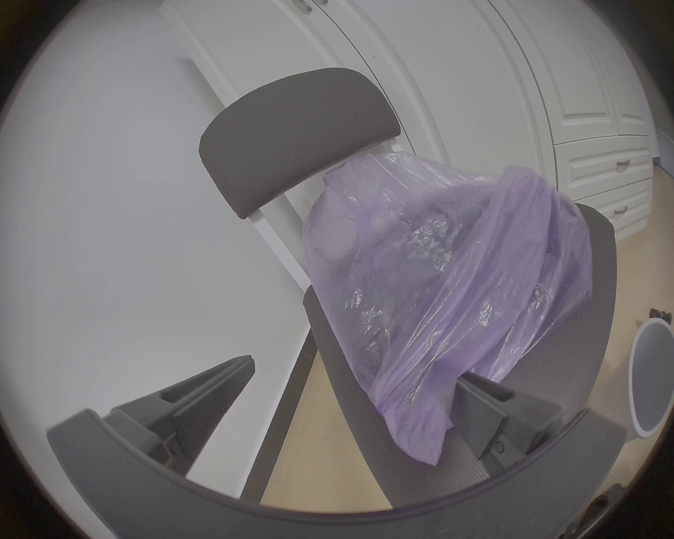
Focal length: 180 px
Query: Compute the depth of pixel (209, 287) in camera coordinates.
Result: About 48.2 cm.
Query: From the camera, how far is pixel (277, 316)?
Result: About 68.1 cm.
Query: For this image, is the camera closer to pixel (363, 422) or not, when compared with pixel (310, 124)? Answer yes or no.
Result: Yes.
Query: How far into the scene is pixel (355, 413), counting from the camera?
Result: About 12.5 cm.
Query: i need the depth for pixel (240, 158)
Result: About 24.4 cm.
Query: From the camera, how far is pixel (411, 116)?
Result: About 32.8 cm.
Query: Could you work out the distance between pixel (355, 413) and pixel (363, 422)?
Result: About 1.3 cm.
